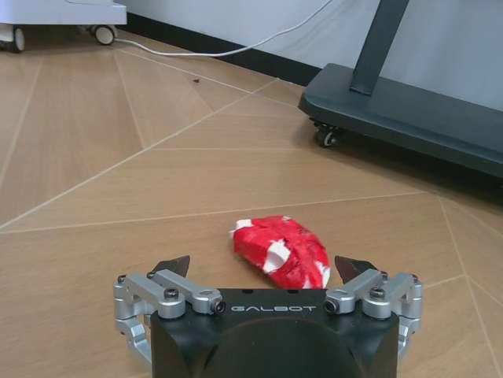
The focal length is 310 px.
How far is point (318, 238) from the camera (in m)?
0.325
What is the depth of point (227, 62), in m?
0.960
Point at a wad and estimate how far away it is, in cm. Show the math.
Position in the image: (281, 250)
Edge pixels: (244, 219), (326, 284)
Size in pixels = √((326 - 244)² + (284 - 219)²) = 105 px
Actual size ≈ 8.9 cm
Depth = focal length · actual size / size in pixels = 310 · 8.9 / 105 = 26.3 cm
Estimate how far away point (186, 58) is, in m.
0.893
